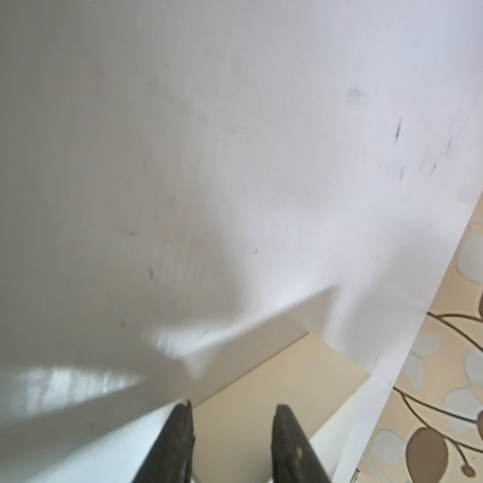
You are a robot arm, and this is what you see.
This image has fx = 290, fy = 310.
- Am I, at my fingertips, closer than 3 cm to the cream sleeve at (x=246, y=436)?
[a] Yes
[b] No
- a
